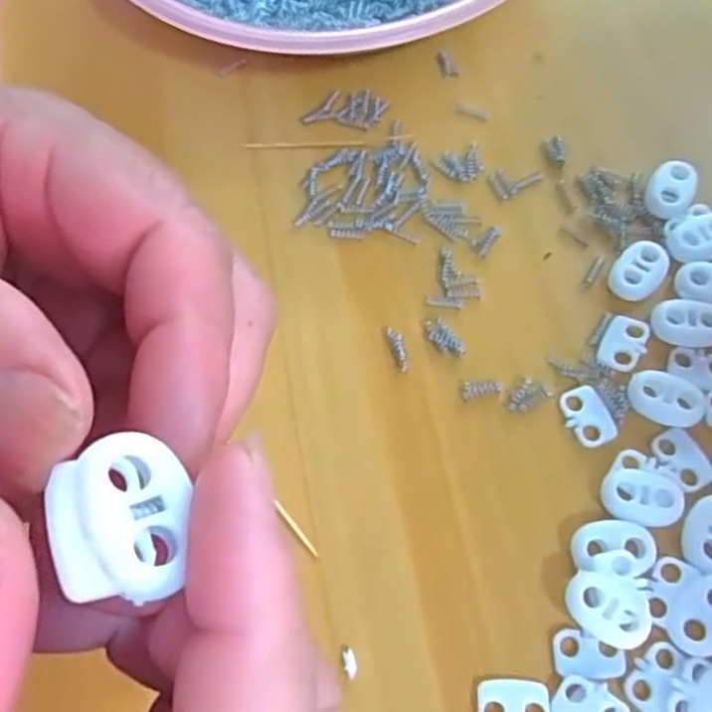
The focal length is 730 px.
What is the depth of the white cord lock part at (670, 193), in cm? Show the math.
Edge pixels: (671, 160), (670, 218)
Actual span ≈ 2.0 cm
Apparent span = √((671 − 670)² + (218 − 160)²) = 58 px
Distance = focal length × actual span ÷ apparent span = 730 × 2.0 ÷ 58 = 25.2 cm
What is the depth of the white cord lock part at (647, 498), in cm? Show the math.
Edge pixels: (601, 485), (684, 510)
Actual span ≈ 2.4 cm
Apparent span = √((684 − 601)² + (510 − 485)²) = 87 px
Distance = focal length × actual span ÷ apparent span = 730 × 2.4 ÷ 87 = 20.1 cm
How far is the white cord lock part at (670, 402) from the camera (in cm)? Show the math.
Edge pixels: (628, 384), (704, 413)
Actual span ≈ 2.4 cm
Apparent span = √((704 − 628)² + (413 − 384)²) = 81 px
Distance = focal length × actual span ÷ apparent span = 730 × 2.4 ÷ 81 = 21.6 cm
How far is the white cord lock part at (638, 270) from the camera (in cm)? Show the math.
Edge pixels: (660, 244), (617, 297)
Actual span ≈ 2.2 cm
Apparent span = √((660 − 617)² + (297 − 244)²) = 68 px
Distance = focal length × actual span ÷ apparent span = 730 × 2.2 ÷ 68 = 23.6 cm
